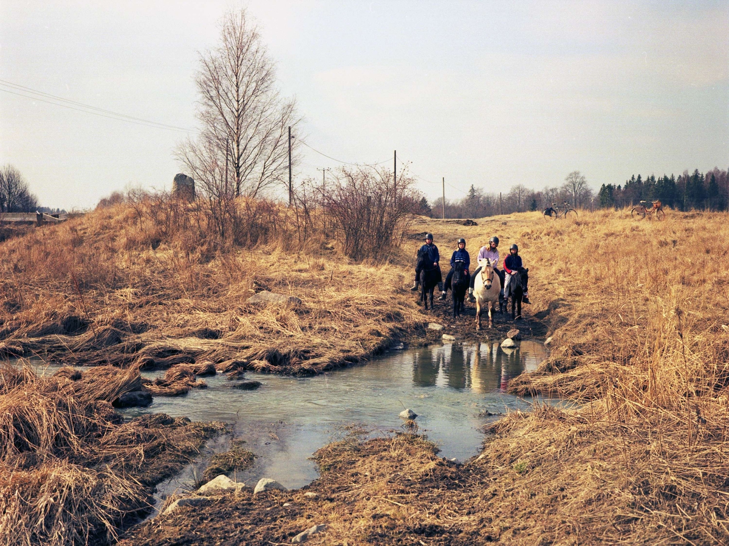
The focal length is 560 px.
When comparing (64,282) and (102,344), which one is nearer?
(102,344)

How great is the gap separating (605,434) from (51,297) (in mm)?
12903

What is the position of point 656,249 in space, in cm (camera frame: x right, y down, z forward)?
(1070, -87, 2067)

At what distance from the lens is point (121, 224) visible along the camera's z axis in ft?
80.0

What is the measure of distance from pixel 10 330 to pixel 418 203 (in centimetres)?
1589

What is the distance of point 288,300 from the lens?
13.2 m

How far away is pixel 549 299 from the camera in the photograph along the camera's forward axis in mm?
15773

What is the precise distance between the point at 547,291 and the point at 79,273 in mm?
13360

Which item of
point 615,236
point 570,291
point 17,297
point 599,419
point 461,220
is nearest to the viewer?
point 599,419

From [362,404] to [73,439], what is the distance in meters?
3.62

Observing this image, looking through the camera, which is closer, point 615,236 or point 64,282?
point 64,282

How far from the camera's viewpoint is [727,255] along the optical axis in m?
18.2

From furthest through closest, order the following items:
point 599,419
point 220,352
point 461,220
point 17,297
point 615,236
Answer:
point 461,220
point 615,236
point 17,297
point 220,352
point 599,419

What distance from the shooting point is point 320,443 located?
6305mm

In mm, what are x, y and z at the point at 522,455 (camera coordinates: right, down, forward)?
(1477, 1707, 5262)

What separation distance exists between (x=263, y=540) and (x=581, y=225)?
87.9 feet

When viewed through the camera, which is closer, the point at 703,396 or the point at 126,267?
the point at 703,396

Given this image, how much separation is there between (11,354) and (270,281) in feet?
21.3

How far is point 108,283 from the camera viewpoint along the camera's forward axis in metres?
15.2

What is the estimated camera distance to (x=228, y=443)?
248 inches

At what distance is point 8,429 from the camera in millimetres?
5539

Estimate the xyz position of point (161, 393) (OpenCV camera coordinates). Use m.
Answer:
(-2.97, 1.77, 8.26)

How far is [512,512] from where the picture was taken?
4172 millimetres
